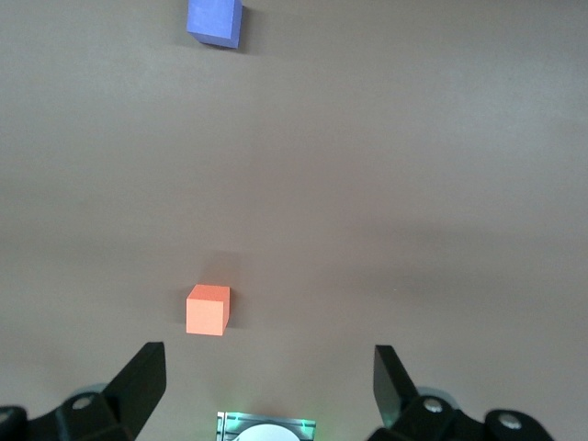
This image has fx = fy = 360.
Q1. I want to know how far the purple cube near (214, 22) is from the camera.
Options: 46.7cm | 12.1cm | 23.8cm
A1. 46.7cm

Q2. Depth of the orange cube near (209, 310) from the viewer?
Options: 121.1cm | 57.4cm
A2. 57.4cm

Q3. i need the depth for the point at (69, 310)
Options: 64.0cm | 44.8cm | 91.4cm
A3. 64.0cm

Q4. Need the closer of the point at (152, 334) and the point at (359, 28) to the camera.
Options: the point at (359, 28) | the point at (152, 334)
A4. the point at (359, 28)

